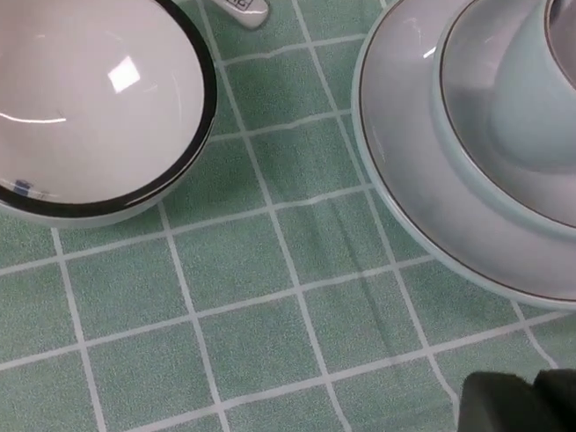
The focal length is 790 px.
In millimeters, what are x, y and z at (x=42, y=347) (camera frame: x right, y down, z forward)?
(-100, 54, 316)

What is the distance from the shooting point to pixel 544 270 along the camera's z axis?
36.3 cm

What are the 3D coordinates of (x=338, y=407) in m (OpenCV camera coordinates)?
(0.021, 0.080, 0.334)

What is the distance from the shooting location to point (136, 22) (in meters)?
0.33

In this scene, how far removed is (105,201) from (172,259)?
61 mm

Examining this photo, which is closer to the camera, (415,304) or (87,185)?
(87,185)

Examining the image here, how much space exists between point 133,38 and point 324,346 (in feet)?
0.51

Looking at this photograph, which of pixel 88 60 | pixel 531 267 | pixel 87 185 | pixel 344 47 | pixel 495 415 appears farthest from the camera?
pixel 344 47

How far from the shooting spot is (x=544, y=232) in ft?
1.13

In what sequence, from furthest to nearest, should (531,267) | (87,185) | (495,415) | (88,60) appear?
(531,267) > (88,60) > (87,185) > (495,415)

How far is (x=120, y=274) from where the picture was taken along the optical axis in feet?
1.10

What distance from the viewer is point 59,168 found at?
31.0 centimetres

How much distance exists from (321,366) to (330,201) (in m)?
0.08

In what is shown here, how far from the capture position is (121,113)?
1.088 feet

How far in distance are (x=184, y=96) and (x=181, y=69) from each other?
0.01 m

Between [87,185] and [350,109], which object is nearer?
[87,185]

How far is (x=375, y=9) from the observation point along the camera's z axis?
41.5 centimetres

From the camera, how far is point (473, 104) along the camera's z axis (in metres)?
0.38

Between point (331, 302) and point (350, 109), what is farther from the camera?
point (350, 109)

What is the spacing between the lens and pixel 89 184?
308 millimetres

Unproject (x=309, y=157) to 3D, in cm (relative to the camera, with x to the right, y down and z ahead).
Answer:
(1.0, -2.8, 37.5)

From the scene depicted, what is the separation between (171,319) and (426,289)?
0.12 metres

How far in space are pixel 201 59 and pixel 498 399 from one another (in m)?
0.24
